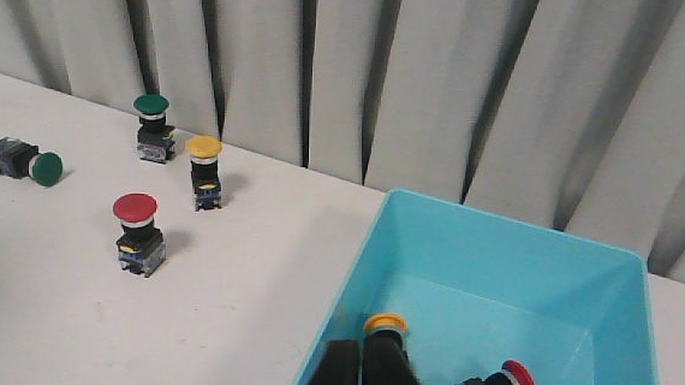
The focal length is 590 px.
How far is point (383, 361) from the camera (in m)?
0.101
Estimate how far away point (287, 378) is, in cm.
52.2
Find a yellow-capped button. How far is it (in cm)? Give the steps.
Location: (202, 146)
Edges: (185, 147), (221, 147)
Span in pixels = 221 − 185 = 36 px
Actual span ≈ 3.8 cm
Distance = focal length × actual span / span in pixels = 590 × 3.8 / 36 = 62.3 cm
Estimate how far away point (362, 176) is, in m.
0.756
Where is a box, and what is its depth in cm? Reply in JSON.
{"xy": [490, 289], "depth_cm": 61.3}
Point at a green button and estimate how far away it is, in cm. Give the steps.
Location: (149, 104)
Edges: (133, 104), (168, 104)
Span in pixels = 168 − 133 = 35 px
Actual span ≈ 3.9 cm
Distance = focal length × actual span / span in pixels = 590 × 3.9 / 35 = 65.7 cm
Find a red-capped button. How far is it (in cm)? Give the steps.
Location: (133, 208)
Edges: (113, 208), (156, 208)
Span in pixels = 156 − 113 = 43 px
Actual span ≈ 3.8 cm
Distance = focal length × actual span / span in pixels = 590 × 3.8 / 43 = 52.1 cm
